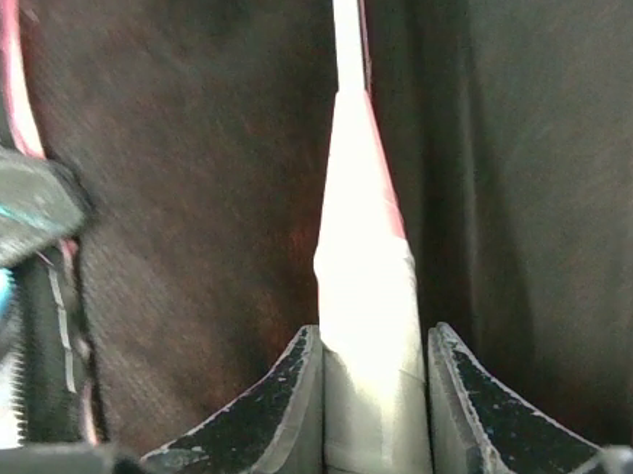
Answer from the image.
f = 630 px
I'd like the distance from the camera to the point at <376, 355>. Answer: Maybe 12.2 cm.
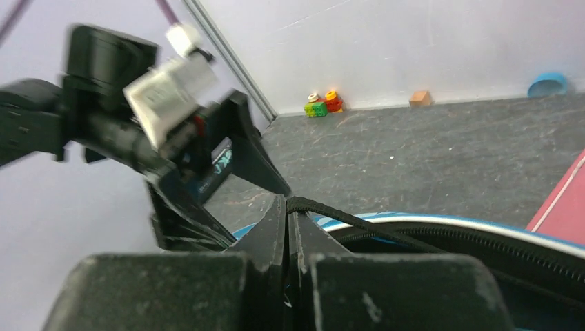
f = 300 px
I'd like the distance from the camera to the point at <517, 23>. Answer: Maybe 44.4 cm.
